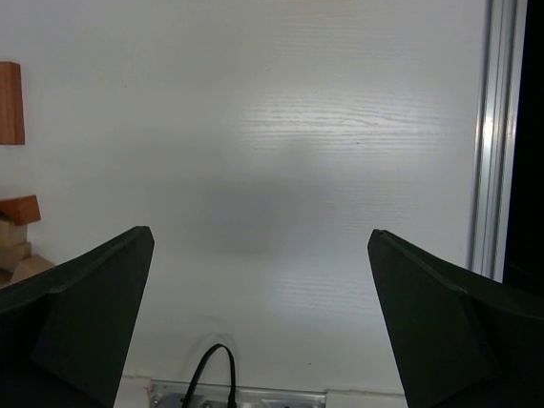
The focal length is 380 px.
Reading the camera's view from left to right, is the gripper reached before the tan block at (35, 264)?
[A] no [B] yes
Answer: A
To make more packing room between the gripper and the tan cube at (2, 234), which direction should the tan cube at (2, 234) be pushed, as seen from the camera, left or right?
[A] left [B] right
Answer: A
